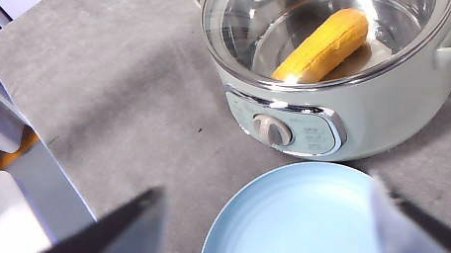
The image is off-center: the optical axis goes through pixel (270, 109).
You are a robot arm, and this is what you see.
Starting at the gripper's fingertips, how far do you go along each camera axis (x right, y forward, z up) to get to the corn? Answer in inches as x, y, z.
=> (2.8, 12.6, 4.0)
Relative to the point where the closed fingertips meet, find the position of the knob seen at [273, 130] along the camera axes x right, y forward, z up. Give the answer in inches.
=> (0.1, 10.5, 0.3)
